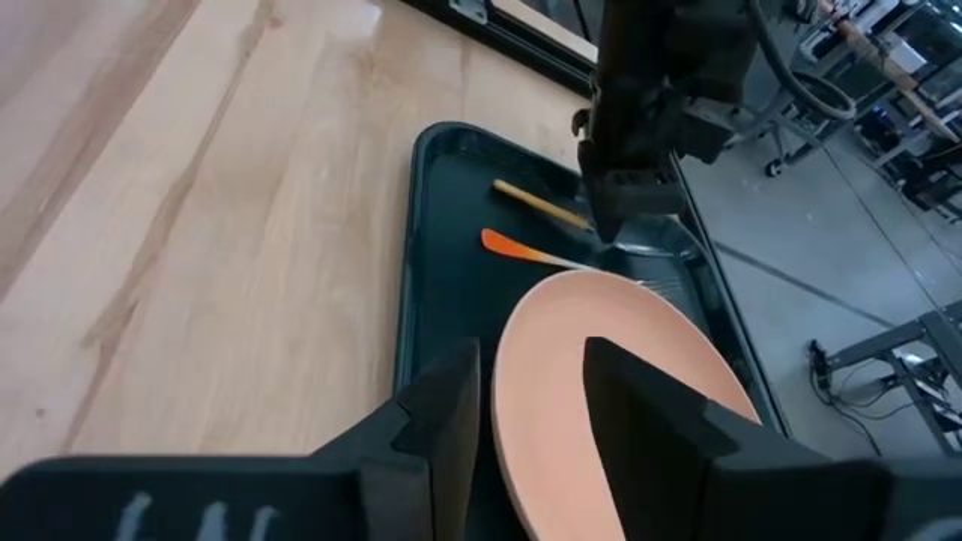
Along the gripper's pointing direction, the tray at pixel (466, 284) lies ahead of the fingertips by 230 millimeters.
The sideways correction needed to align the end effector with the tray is 23 millimeters to the left.
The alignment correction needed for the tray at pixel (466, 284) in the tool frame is 23 millimeters to the left and 77 millimeters down.
